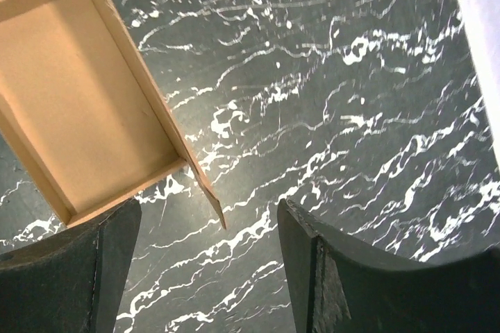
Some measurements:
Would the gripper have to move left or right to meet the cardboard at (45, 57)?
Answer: Left.
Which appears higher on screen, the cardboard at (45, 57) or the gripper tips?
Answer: The cardboard at (45, 57).
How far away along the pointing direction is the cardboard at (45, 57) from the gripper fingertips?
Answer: About 19 cm.
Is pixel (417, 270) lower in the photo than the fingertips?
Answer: Yes.
